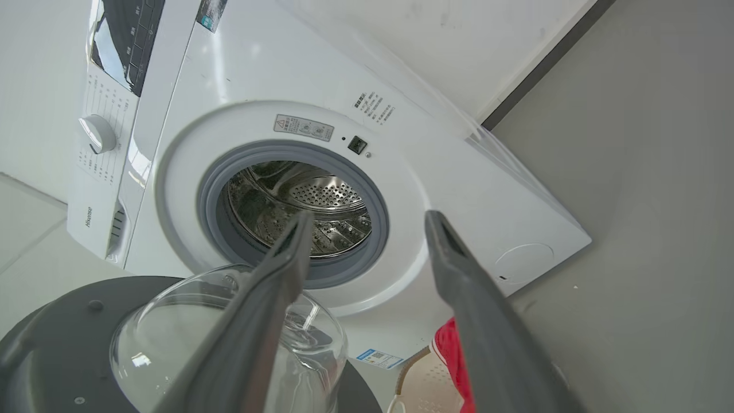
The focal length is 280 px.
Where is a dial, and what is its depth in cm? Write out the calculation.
Pixel: (98, 133)
Endpoints: (91, 115), (107, 151)
Apparent size = √((107 − 91)² + (151 − 115)²) = 39 px
True size ≈ 5.4 cm
Depth = focal length × true size / apparent size = 280 × 5.4 / 39 = 38.8 cm
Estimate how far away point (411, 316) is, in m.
0.644
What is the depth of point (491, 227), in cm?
48.8
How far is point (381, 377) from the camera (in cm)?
87.0
